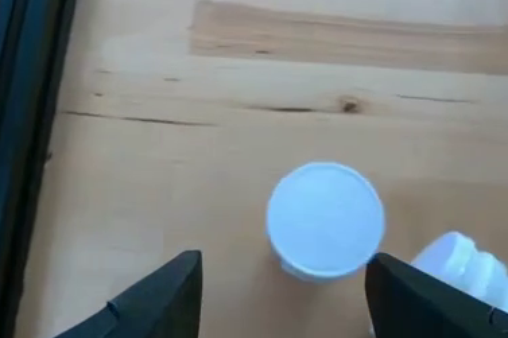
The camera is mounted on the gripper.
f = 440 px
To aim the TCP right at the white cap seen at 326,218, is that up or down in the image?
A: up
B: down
A
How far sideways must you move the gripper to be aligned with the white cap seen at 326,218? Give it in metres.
0.006 m right
